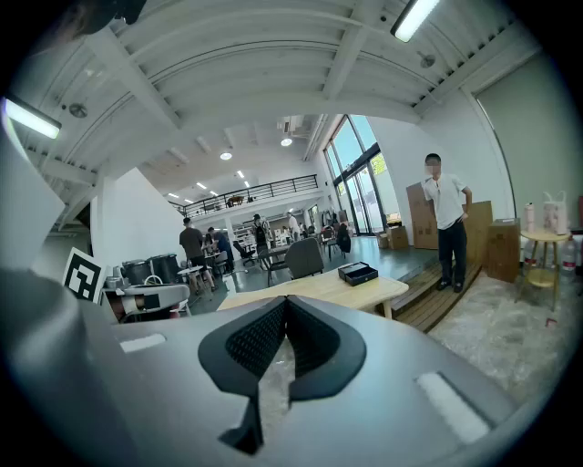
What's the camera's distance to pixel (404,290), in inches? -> 25.9
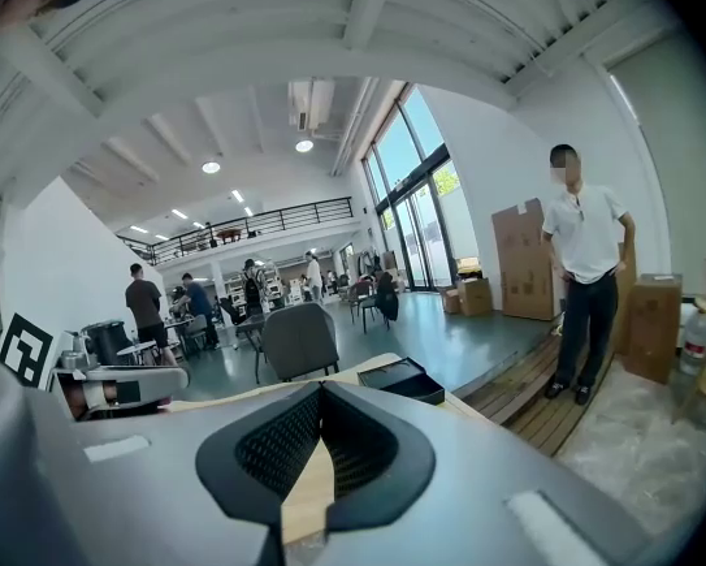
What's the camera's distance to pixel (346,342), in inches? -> 103.3
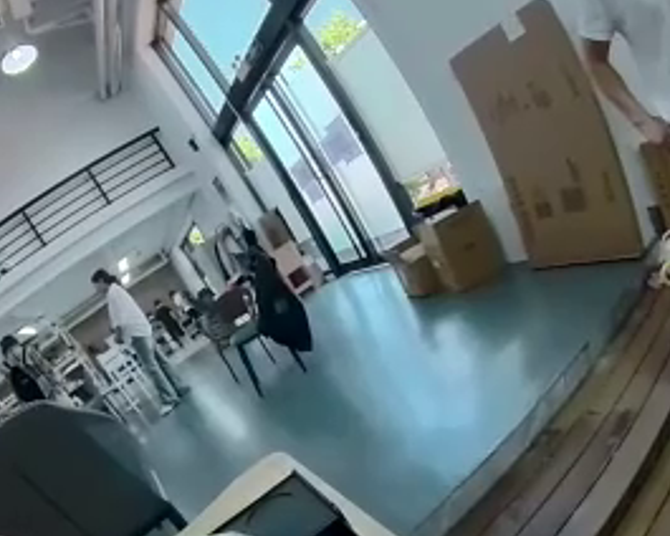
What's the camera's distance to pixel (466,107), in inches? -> 92.7
